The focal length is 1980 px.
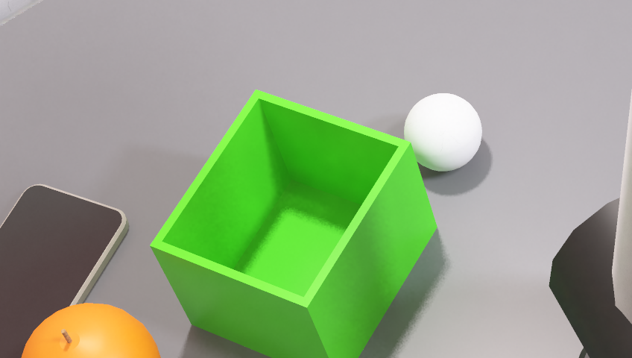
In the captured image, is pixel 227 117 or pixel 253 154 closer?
pixel 253 154

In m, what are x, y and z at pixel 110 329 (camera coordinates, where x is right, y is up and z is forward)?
(-0.105, -0.077, 1.009)

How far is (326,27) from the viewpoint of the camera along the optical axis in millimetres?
1178

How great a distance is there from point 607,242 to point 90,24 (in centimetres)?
44.6

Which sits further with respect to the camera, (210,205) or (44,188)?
(44,188)

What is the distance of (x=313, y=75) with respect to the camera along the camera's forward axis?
115.9 cm

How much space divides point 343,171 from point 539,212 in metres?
0.108

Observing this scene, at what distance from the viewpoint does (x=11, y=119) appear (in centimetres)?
119.2

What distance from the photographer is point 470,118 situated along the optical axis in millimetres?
1073

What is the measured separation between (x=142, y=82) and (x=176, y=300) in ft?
0.525

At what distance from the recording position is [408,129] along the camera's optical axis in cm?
107.8

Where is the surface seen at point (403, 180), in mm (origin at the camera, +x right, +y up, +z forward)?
(45, -1, 1022)

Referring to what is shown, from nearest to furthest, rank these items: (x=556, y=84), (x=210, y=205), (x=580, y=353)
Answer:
(x=580, y=353) < (x=210, y=205) < (x=556, y=84)

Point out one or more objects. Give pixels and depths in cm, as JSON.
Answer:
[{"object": "ball", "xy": [443, 131], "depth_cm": 106.6}]

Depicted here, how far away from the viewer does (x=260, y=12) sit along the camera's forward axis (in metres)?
1.197

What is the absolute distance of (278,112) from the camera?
3.465 feet

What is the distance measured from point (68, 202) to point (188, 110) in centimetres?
9.2

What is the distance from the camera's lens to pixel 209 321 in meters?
1.059
